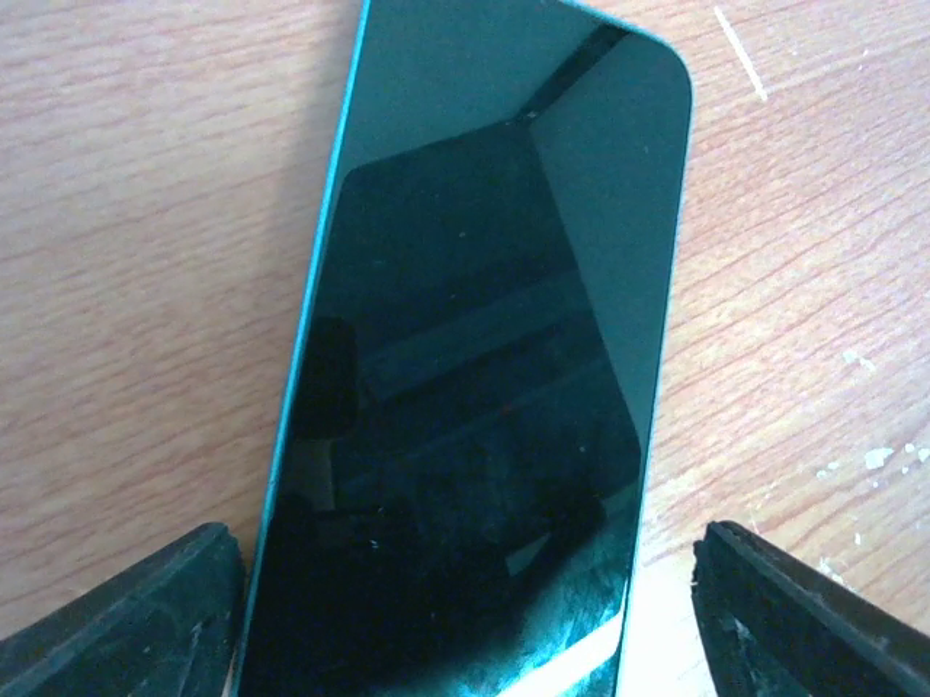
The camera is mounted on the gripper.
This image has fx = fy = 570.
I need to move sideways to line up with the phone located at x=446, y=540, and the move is 0.4 cm to the left.
